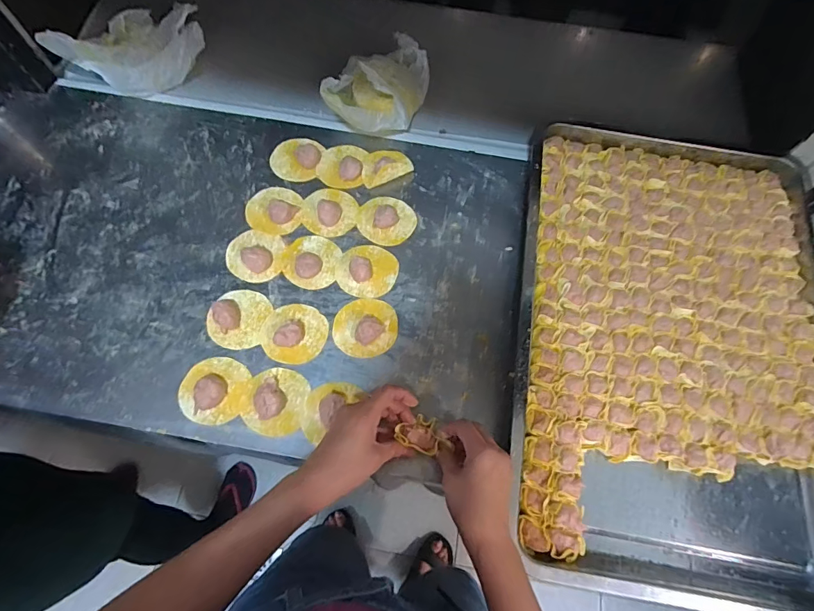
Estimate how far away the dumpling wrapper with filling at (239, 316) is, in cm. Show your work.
Opposite edges: (207, 312), (272, 312)
Physical size ≈ 8.2 cm
Size in the image = 272 − 207 = 65 px
Focal length ≈ 420 px
Distance from the camera = focal length × physical size / size in the image = 420 × 8.2 / 65 = 53.0 cm
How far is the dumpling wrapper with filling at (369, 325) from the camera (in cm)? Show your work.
Opposite edges: (331, 330), (398, 330)
Physical size ≈ 8.5 cm
Size in the image = 398 − 331 = 67 px
Distance from the camera = focal length × physical size / size in the image = 420 × 8.5 / 67 = 53.3 cm
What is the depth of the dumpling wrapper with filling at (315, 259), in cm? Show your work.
Opposite edges: (283, 254), (342, 254)
Physical size ≈ 7.9 cm
Size in the image = 342 − 283 = 59 px
Distance from the camera = focal length × physical size / size in the image = 420 × 7.9 / 59 = 56.2 cm
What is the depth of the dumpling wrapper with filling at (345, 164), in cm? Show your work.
Opposite edges: (316, 167), (363, 167)
Physical size ≈ 7.0 cm
Size in the image = 363 − 316 = 47 px
Distance from the camera = focal length × physical size / size in the image = 420 × 7.0 / 47 = 62.6 cm
